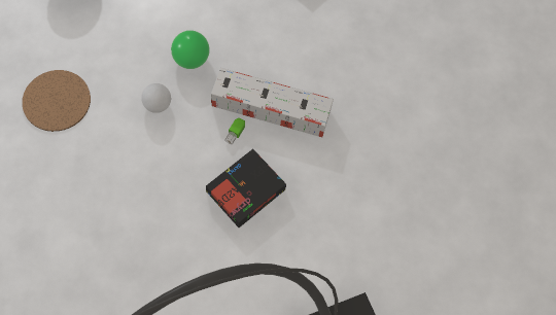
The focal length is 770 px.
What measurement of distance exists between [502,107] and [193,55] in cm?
46.1

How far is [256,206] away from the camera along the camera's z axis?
1.040 metres

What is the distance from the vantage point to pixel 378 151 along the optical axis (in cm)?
110.9

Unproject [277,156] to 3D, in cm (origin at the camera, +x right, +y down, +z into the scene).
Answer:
(-0.1, -0.1, 109.7)

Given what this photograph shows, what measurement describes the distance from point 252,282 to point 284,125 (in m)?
0.234

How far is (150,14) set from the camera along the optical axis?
1179mm

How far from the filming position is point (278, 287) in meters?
1.023

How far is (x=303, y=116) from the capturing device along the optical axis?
1080mm

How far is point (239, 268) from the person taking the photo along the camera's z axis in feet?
2.893

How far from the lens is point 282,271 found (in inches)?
34.71

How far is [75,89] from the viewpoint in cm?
111.7

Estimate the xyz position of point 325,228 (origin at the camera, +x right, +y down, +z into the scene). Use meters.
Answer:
(0.065, 0.097, 1.060)
